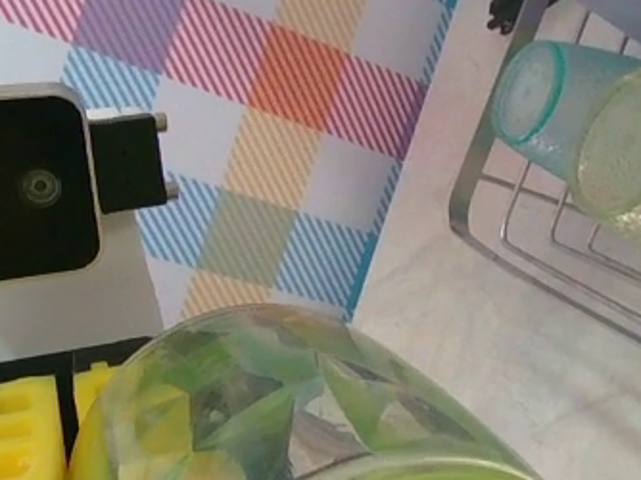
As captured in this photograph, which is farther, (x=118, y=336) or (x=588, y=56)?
(x=588, y=56)

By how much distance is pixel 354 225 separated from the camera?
82.5 centimetres

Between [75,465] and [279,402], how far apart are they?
40mm

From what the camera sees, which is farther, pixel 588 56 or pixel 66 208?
pixel 588 56

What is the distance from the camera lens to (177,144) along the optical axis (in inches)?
29.63

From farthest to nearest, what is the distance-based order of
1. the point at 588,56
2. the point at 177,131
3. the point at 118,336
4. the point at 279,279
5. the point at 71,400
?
the point at 279,279 → the point at 177,131 → the point at 588,56 → the point at 118,336 → the point at 71,400

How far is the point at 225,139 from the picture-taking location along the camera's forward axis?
2.516ft

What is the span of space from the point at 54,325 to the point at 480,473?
13.4cm

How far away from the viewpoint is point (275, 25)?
76.5 centimetres

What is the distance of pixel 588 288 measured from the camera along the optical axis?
457mm

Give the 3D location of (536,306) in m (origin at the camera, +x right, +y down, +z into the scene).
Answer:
(0.147, 0.045, 0.508)

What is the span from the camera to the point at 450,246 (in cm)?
63.7

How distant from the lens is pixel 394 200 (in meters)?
0.765

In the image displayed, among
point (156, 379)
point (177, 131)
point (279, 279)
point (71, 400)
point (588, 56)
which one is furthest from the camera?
point (279, 279)

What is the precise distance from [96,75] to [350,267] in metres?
0.327

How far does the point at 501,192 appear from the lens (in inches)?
23.04

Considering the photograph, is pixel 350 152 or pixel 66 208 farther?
pixel 350 152

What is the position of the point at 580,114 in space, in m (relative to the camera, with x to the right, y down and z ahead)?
(0.117, -0.057, 0.335)

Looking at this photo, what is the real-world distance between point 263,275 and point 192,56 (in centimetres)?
23.4

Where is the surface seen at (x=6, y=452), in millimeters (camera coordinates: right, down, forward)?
(-52, 35, 126)

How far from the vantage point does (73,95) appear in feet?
0.558

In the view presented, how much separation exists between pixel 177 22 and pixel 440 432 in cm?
70.7

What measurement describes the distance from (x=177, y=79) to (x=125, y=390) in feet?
2.172
